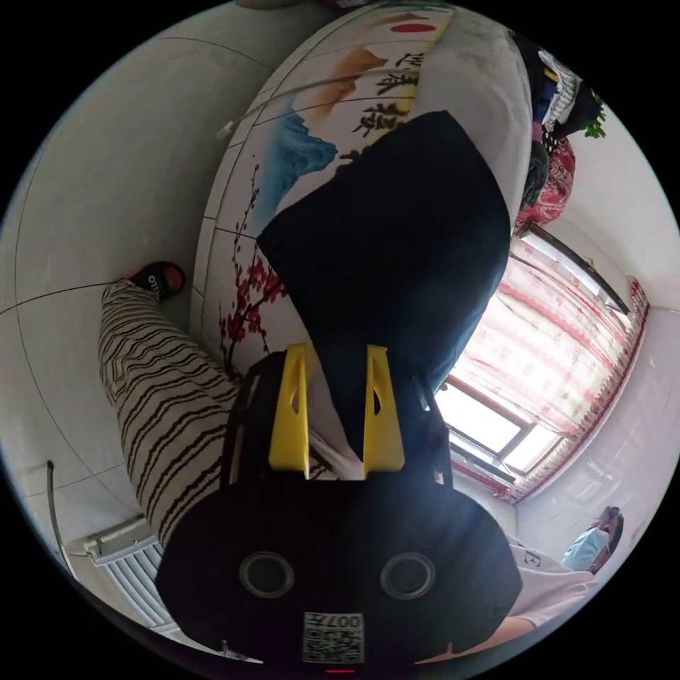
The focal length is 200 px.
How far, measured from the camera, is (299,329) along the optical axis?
0.812 feet

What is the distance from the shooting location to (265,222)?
0.251 m

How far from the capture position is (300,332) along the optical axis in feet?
0.810
